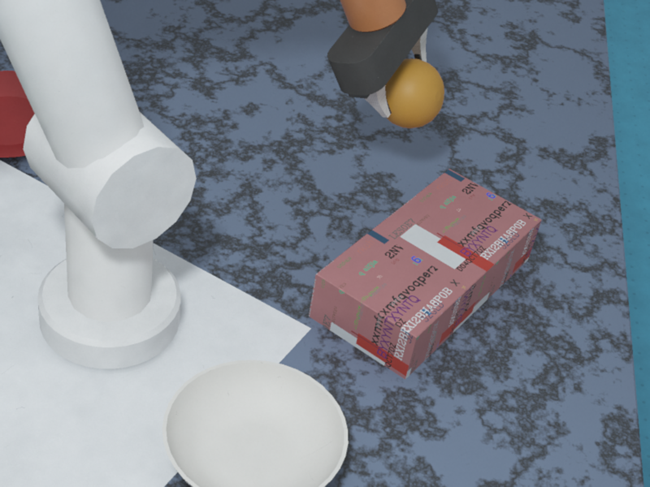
Q: camera to the bowl at (254, 428) distance pls
A: ~34.9 inches
Q: How distant is the spot at (335, 435) from the bowl at (254, 428)?
A: ~2.7 inches
Q: Depth estimate for the spot at (296, 190), please.
A: ~44.5 inches
Q: How far from the camera would you say the box at (423, 271) is?
A: ~38.6 inches
Q: For my depth test, please say which of the spot at (163, 115) and the spot at (65, 156) is the farther object.
A: the spot at (163, 115)
Q: Estimate the camera's range to the spot at (378, 385).
A: ~37.1 inches
